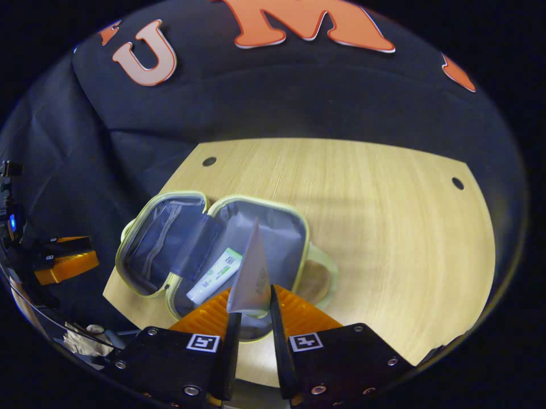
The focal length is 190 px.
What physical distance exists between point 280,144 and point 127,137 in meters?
0.678

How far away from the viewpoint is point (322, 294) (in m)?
0.291

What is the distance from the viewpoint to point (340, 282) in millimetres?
301

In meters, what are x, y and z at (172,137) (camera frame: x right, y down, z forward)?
(-0.407, -0.325, 0.628)

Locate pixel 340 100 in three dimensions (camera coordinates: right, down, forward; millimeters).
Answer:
(190, -311, 385)

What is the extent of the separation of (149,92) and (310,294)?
78.5 centimetres

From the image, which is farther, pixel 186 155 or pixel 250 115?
pixel 186 155

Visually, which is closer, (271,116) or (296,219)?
(296,219)

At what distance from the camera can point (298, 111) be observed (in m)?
0.458

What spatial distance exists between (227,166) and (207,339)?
0.571 m

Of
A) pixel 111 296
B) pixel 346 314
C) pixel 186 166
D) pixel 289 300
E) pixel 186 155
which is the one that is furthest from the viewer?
pixel 186 155

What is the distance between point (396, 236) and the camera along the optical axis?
1.093 ft

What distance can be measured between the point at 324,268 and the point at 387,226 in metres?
0.186

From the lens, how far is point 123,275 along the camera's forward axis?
281 millimetres

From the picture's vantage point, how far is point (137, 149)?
0.652 meters

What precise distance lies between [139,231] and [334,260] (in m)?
0.474

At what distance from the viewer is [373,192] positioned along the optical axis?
0.413 meters

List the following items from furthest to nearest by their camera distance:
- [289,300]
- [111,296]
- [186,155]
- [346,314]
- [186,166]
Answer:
1. [186,155]
2. [186,166]
3. [111,296]
4. [346,314]
5. [289,300]

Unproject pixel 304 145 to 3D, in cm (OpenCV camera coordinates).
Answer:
(10.7, -21.8, 56.5)

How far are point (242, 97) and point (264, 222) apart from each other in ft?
1.304

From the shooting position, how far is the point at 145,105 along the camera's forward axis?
444mm

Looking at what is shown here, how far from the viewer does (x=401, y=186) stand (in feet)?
1.332

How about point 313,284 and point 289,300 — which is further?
point 313,284
